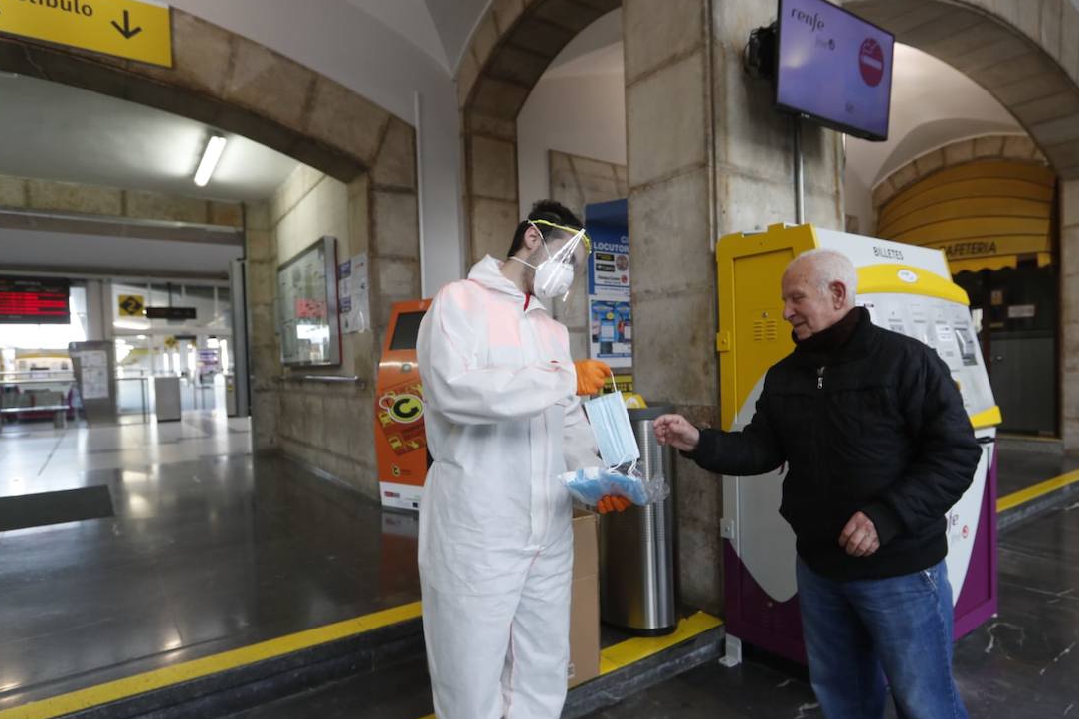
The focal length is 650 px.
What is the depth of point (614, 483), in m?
1.812
